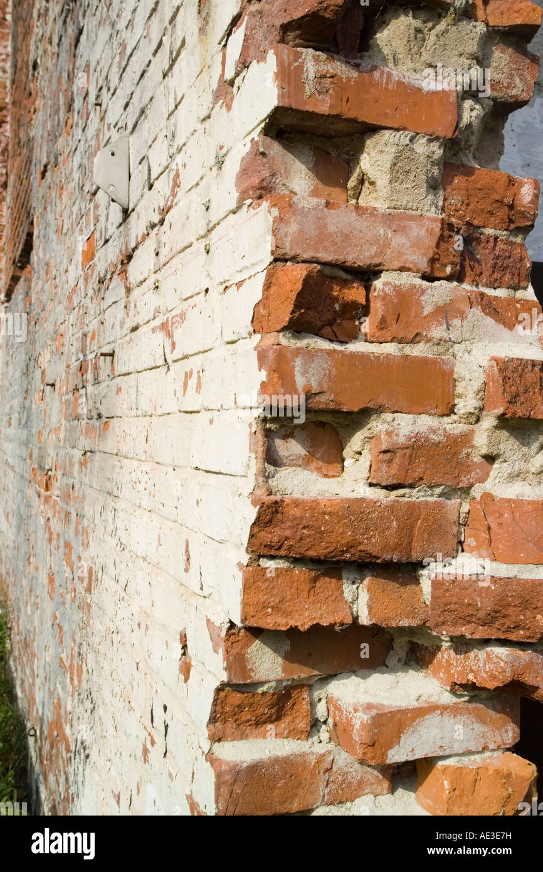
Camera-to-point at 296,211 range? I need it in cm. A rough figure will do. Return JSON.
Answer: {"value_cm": 124}
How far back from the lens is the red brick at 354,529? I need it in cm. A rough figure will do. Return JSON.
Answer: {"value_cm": 125}
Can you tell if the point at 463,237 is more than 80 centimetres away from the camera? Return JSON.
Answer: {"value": true}
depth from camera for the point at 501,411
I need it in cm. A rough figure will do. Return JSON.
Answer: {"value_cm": 129}
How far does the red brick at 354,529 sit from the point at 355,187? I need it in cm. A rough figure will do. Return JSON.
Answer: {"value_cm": 42}
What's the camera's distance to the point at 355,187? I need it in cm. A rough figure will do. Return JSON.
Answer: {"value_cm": 131}
